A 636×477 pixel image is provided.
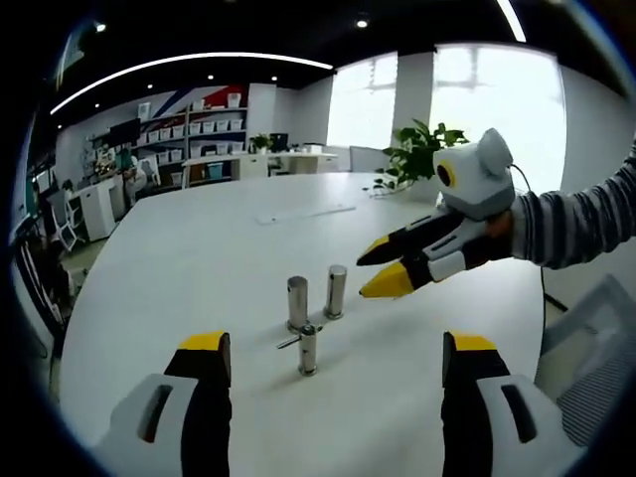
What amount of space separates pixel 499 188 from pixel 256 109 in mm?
5840

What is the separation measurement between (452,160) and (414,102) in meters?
3.115

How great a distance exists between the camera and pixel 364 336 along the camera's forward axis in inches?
8.52

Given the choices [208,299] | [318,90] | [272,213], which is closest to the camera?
[208,299]

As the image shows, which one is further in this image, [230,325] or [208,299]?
[208,299]

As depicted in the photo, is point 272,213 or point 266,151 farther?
point 266,151

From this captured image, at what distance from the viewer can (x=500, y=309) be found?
251 mm

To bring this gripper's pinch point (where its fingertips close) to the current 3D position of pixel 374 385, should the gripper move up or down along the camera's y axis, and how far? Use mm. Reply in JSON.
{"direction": "down", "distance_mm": 74}

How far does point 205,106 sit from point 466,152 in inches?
227.06

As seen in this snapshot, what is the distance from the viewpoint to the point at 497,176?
0.131 metres

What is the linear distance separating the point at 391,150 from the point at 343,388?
2.883 feet

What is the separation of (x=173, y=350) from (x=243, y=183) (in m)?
0.848

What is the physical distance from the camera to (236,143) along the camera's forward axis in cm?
421.1

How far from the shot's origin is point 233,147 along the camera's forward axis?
4.201 meters

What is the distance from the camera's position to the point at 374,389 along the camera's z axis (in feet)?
0.518

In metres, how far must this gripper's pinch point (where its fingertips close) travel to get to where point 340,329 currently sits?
0.116

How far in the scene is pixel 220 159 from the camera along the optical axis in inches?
102.44

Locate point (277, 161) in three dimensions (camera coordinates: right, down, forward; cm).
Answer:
(-115.6, -175.1, 416.5)

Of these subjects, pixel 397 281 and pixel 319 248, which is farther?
pixel 319 248

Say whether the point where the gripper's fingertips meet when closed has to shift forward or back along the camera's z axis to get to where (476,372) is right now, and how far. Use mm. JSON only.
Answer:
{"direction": "back", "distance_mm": 57}

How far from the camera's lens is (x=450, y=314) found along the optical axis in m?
0.249

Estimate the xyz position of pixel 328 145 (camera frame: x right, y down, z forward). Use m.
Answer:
(-0.075, -2.125, 4.238)

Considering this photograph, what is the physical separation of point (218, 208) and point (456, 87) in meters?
3.031

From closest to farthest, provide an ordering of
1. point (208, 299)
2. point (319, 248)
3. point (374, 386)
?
point (374, 386) → point (208, 299) → point (319, 248)

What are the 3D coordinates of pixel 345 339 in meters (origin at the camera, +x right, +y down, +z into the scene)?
(0.015, 0.104, 0.212)

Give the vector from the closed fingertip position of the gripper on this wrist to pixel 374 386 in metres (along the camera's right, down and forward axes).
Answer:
(0.036, 0.074, 0.045)

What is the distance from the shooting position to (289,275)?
307mm
